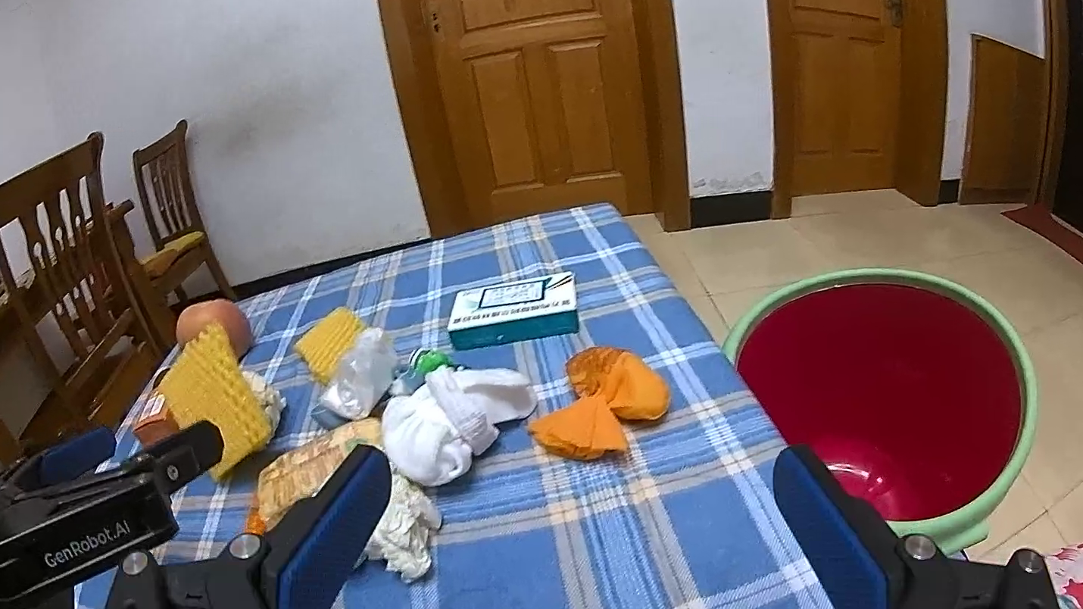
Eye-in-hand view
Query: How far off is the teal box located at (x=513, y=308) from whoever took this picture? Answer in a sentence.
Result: Along the camera's viewing axis, the teal box located at (x=513, y=308) is 0.332 m out.
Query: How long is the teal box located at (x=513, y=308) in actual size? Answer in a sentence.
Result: The estimated length of the teal box located at (x=513, y=308) is 0.096 m.
